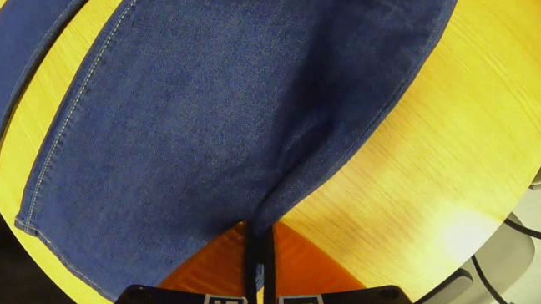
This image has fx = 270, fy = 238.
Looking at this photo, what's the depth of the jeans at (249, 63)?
124 mm.

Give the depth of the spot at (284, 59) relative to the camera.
123 mm.

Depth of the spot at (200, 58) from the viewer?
127 mm.

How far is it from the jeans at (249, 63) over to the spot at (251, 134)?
40 mm.

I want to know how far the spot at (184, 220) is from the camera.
136 mm.

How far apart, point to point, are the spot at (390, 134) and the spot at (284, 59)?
68 mm.

